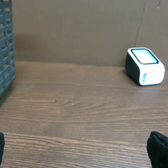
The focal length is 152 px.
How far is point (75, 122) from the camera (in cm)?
33.8
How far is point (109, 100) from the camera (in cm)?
41.4
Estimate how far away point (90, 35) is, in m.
0.58
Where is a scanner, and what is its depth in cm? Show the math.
Location: (144, 66)
Opposite edges: (125, 66), (164, 66)
Apparent size = 164 - 125 = 39 px
True size ~ 12.2 cm
Depth = focal length * true size / apparent size = 152 * 12.2 / 39 = 47.5 cm
